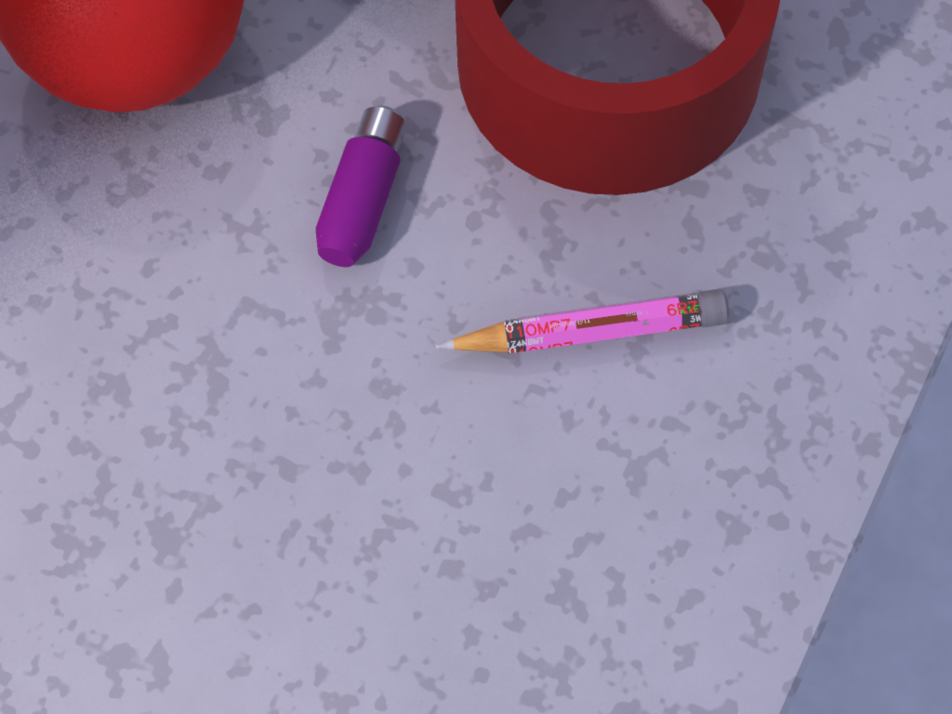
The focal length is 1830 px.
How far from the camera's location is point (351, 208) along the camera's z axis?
1.763 feet

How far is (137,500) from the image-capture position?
1.707 feet

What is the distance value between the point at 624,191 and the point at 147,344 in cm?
15.1

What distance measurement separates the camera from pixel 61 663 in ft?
1.646

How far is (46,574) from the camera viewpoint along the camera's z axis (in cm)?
51.2

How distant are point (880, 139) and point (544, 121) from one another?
111mm

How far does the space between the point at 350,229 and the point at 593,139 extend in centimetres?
7.5

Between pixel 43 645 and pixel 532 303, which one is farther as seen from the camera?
pixel 532 303

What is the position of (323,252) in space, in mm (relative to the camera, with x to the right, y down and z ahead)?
(-45, -31, 540)

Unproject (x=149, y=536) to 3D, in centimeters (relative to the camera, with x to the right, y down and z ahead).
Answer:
(-9.2, 5.1, 51.6)

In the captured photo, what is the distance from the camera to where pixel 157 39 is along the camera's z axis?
522 millimetres

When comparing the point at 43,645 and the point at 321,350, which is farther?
the point at 321,350

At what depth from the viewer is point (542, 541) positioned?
514 mm

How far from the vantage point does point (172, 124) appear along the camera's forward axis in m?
0.570

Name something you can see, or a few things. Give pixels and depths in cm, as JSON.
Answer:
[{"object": "pencil", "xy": [598, 323], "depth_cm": 52.9}]

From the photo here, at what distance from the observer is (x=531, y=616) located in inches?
19.90

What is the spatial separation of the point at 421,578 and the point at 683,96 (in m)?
0.155
